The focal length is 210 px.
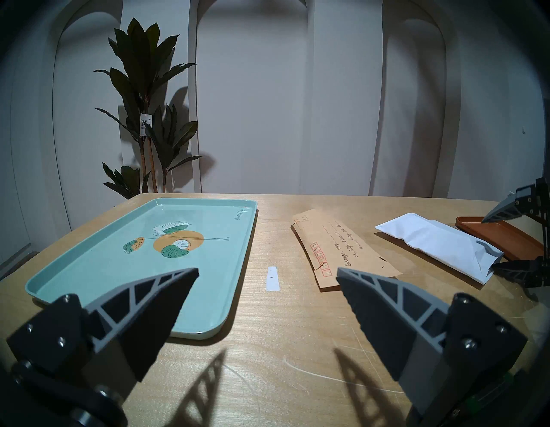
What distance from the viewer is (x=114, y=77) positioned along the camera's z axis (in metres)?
0.920

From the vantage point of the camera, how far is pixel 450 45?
131.1 centimetres

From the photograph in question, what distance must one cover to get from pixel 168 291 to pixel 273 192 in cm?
162.2

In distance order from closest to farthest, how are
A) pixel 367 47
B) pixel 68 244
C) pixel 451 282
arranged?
1. pixel 451 282
2. pixel 68 244
3. pixel 367 47

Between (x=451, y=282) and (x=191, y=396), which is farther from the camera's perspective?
(x=451, y=282)

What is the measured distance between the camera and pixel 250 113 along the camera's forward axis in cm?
148.6

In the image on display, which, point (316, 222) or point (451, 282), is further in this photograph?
point (316, 222)

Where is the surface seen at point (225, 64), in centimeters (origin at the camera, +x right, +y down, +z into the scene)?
(-32.0, -103.8, 136.2)

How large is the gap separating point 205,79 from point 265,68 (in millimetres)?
429

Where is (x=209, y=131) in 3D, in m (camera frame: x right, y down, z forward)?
(-0.456, -0.594, 1.506)

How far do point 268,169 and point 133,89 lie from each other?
1016mm

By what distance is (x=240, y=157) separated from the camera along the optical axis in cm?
158.3

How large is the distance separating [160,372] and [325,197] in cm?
50.5

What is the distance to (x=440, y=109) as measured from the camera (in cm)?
157.1

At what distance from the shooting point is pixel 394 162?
1700 mm

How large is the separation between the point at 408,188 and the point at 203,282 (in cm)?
206.3

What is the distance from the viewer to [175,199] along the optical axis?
1.529ft

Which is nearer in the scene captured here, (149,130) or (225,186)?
(149,130)

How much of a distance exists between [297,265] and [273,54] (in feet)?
5.283

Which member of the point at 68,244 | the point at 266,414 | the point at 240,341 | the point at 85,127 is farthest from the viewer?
the point at 85,127

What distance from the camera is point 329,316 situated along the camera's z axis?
0.616 feet

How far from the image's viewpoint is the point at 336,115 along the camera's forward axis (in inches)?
54.18

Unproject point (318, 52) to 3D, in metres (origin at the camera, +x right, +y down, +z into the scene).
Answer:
(0.305, -1.032, 1.234)
